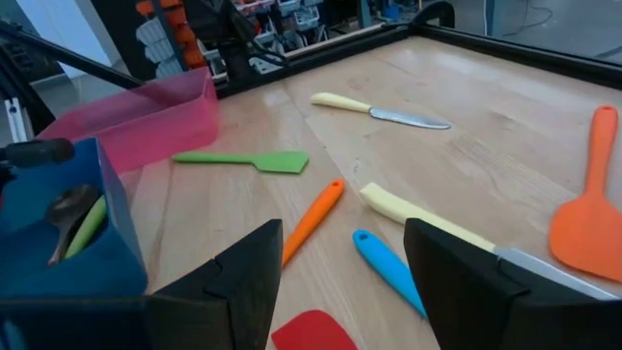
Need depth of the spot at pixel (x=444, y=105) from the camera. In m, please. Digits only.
0.391
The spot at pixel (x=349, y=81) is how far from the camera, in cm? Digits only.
53.2
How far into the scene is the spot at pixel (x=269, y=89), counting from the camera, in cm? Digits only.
58.8
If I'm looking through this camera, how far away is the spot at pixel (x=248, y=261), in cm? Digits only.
7.3
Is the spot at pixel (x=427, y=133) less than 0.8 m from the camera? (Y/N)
Y
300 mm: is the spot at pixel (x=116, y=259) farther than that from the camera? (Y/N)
N
